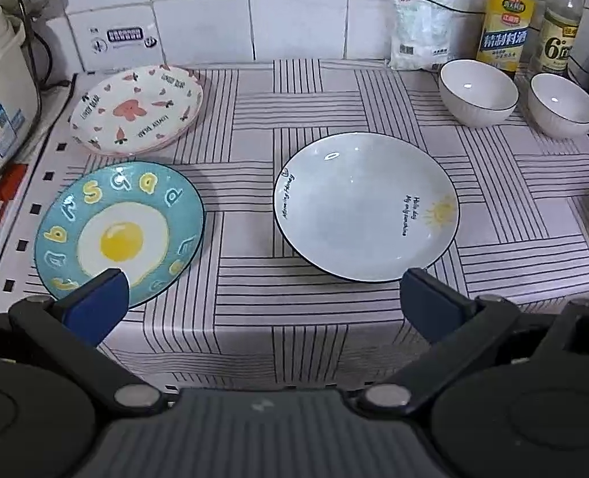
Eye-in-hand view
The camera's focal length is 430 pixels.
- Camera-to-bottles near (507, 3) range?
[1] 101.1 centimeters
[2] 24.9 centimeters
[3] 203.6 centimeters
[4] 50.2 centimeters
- 4
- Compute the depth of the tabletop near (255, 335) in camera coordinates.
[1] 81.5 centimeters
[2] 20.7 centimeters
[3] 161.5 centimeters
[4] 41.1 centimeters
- 4
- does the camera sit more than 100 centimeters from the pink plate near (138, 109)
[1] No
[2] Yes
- 1
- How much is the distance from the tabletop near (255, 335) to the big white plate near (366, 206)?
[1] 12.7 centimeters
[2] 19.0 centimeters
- 2
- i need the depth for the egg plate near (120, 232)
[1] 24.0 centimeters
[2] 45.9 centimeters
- 2
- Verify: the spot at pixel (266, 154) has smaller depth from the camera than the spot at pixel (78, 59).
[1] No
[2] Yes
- 2
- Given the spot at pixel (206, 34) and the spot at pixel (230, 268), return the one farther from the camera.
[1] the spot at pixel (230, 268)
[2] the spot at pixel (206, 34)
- 2
